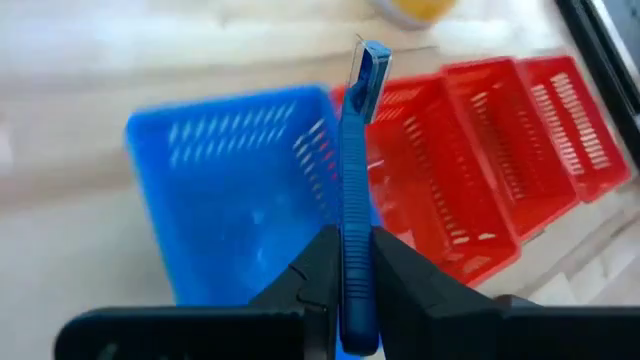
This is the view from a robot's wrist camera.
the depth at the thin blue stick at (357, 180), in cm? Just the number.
11.1

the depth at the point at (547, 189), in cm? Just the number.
31.9

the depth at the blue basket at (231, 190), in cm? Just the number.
21.7

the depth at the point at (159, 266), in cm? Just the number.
18.9

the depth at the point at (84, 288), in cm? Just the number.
17.1

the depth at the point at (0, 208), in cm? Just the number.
16.5

